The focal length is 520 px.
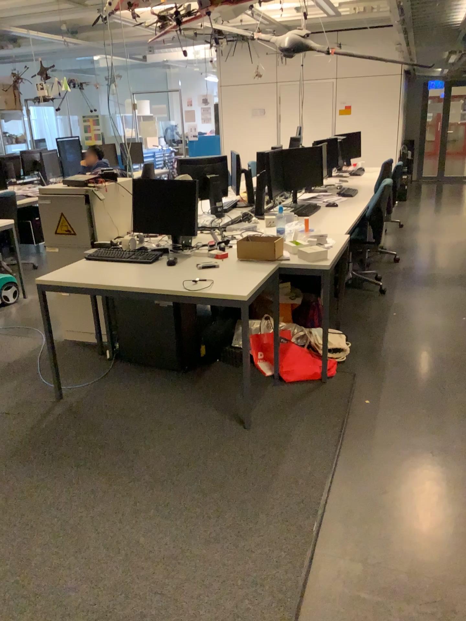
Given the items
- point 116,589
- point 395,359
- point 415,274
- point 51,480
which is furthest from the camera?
point 415,274

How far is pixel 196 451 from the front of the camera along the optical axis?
2.47 metres

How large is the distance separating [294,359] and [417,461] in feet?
3.44

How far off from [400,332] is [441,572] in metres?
2.14

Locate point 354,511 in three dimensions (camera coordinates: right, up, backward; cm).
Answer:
(48, -82, -205)

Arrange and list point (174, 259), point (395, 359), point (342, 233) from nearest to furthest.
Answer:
point (174, 259), point (395, 359), point (342, 233)

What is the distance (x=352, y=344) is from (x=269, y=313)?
0.81 meters

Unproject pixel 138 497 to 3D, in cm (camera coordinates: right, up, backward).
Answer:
(-39, -81, -217)

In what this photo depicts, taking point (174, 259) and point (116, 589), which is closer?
point (116, 589)

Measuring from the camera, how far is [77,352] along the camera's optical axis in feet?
11.8

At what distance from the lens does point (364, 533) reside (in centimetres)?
194

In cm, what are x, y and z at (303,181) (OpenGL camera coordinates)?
(65, 110, -468)

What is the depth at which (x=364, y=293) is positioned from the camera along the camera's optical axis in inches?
179

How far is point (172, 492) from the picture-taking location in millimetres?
2195

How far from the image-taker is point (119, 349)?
3.48 metres

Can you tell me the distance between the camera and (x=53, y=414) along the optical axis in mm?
2822

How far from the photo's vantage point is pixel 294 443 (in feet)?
8.16

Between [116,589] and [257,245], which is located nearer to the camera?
[116,589]

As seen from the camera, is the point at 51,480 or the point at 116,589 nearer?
the point at 116,589

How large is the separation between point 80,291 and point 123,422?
2.38 ft

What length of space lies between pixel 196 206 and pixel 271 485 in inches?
101

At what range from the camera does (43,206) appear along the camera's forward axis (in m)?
3.44

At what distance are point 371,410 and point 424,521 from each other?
0.82m
